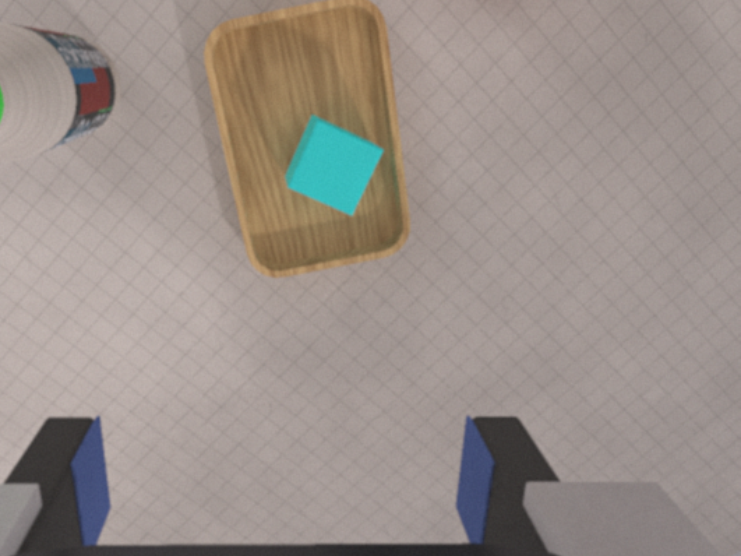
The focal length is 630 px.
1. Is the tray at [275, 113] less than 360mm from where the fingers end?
yep
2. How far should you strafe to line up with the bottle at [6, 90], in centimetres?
Estimate: 9.6cm left.
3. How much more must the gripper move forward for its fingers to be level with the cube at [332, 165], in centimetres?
Estimated 22.7cm.
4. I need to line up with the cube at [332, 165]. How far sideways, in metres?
0.025m right.
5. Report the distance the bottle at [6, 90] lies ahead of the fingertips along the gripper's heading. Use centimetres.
12.7cm from the fingertips.
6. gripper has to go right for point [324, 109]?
yep
